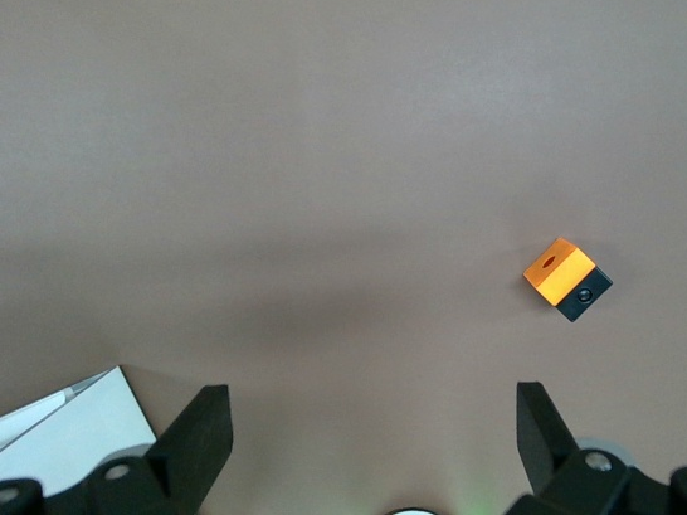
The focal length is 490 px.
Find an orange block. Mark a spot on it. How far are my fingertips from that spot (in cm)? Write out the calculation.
Where the fingertips would meet: pixel (373, 392), depth ≈ 16.4 cm
Orange block: pixel (563, 266), depth ≈ 58.9 cm
Ahead = object depth - fingertip depth = 58.9 - 16.4 = 42.5 cm
Right of the fingertips ≈ 20.1 cm
Down from the fingertips ≈ 0.3 cm
Total distance = sqrt(ahead^2 + right^2 + down^2) = sqrt(42.5^2 + 20.1^2 + 0.3^2) = 47.0 cm
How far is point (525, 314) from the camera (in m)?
0.674
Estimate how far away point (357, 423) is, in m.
0.701
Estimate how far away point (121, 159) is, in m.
0.652
